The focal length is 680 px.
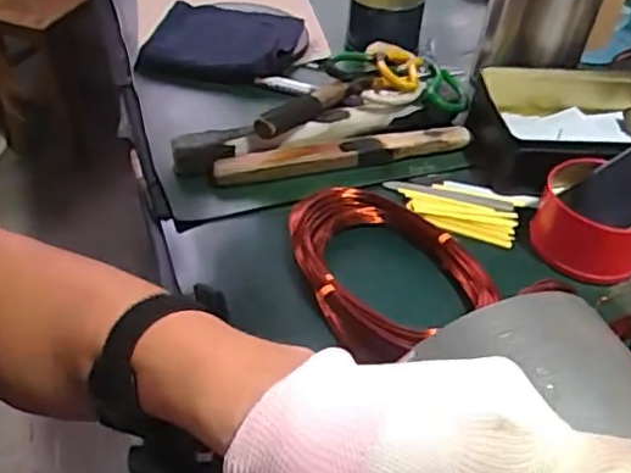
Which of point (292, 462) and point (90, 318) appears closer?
point (292, 462)

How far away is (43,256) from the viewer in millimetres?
361

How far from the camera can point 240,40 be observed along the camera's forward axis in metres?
0.88

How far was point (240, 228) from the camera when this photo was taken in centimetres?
64.8

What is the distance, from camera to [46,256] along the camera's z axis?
362mm

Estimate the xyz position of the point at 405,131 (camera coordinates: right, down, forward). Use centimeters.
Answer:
(9.9, -11.7, 74.1)

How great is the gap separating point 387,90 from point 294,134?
13.0 centimetres

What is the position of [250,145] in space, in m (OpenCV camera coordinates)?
(-0.067, -0.093, 0.689)

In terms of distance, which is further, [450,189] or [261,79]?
[261,79]

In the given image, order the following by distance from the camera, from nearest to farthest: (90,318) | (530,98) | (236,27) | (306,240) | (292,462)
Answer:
(292,462), (90,318), (306,240), (530,98), (236,27)

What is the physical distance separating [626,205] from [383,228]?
0.719 ft

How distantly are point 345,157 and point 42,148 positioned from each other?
1497mm

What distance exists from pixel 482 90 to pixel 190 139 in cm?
33.1

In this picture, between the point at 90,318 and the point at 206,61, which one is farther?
the point at 206,61

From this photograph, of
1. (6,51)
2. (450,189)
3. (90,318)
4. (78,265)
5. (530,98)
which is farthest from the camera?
(6,51)

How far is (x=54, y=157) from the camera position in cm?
195.1

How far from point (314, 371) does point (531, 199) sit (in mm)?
507

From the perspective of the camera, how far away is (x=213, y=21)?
37.02 inches

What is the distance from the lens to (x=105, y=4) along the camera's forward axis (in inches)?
39.81

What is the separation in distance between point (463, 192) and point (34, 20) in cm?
125.2

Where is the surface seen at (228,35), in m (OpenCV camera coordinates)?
(-0.116, -0.267, 0.894)

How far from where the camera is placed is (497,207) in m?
0.68

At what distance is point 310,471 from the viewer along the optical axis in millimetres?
214
